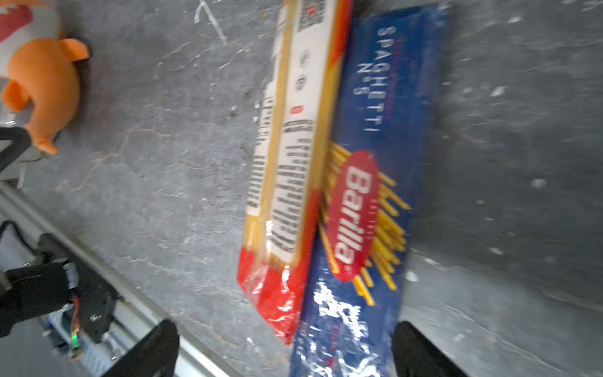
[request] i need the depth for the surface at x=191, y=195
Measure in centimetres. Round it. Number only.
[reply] 27
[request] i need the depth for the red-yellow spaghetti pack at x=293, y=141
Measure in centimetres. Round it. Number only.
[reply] 17
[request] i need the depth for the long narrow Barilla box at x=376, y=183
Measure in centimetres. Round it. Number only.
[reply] 17
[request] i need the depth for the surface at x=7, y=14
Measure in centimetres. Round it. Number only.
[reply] 31
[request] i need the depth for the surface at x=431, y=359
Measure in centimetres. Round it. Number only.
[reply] 7
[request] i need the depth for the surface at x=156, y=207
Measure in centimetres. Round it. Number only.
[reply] 29
